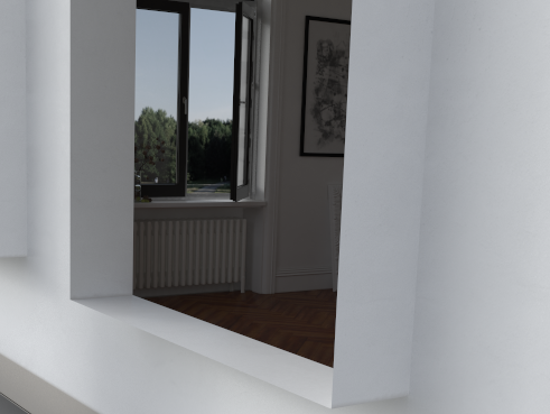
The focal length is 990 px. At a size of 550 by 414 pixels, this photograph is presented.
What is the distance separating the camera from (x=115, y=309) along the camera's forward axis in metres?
4.14

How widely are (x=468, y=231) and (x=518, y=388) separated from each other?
0.46m

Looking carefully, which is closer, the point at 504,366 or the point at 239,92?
the point at 504,366

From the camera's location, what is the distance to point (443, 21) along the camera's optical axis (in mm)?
2841

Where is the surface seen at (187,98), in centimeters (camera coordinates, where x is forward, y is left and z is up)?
(934, 80, 99)

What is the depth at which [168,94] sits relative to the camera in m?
9.23

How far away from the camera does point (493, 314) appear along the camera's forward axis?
2.68m

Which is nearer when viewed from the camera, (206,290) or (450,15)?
(450,15)

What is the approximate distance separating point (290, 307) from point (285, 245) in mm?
952

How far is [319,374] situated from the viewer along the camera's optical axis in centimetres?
319

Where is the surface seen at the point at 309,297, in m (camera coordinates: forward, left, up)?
(9.56, -0.34, -0.88)

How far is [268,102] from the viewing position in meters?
9.53

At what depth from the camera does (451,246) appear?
9.23ft

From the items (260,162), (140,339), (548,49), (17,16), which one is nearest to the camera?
(548,49)

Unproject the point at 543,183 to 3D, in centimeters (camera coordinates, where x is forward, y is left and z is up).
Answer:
(254, -69, 6)

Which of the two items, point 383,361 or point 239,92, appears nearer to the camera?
point 383,361

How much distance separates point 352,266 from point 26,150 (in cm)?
314

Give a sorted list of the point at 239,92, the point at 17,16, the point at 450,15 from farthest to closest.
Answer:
the point at 239,92 > the point at 17,16 > the point at 450,15

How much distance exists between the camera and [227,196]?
9677mm

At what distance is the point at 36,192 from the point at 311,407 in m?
2.56

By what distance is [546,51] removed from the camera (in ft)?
8.33

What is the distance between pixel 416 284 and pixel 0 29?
3.24 metres

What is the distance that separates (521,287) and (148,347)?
2179mm
